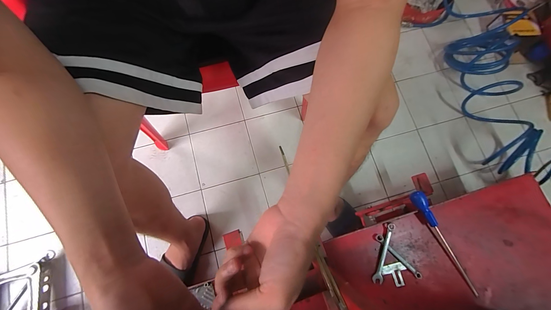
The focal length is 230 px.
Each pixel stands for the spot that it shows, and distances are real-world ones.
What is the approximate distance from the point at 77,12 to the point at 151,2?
9.7cm

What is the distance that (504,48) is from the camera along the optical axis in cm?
76.0

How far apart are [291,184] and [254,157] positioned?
570 millimetres

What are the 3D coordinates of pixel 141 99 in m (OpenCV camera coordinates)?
(-0.202, -0.084, 0.349)

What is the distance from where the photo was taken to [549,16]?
859 mm

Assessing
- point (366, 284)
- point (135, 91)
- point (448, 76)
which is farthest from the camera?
point (448, 76)

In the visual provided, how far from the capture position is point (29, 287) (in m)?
0.629

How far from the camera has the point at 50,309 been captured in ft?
2.103

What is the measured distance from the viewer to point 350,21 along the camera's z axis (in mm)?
239

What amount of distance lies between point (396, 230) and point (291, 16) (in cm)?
54.5

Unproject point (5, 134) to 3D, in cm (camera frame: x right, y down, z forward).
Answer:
(-25.4, -1.9, 21.8)

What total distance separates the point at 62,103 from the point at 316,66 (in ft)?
0.910

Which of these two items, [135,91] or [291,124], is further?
[291,124]

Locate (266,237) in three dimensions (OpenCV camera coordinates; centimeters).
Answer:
(-0.9, 8.1, 22.9)

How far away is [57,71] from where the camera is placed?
0.843 ft

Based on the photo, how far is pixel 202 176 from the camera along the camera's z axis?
2.551 ft

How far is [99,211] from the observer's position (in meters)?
0.233

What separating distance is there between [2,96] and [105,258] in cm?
17.6

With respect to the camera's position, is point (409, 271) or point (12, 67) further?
point (409, 271)

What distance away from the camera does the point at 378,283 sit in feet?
1.799

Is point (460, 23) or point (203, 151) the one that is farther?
point (460, 23)

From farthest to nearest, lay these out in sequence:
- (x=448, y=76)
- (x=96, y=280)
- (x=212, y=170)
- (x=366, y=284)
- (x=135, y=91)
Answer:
(x=448, y=76) → (x=212, y=170) → (x=366, y=284) → (x=135, y=91) → (x=96, y=280)

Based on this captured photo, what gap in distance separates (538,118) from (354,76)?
106.4 centimetres
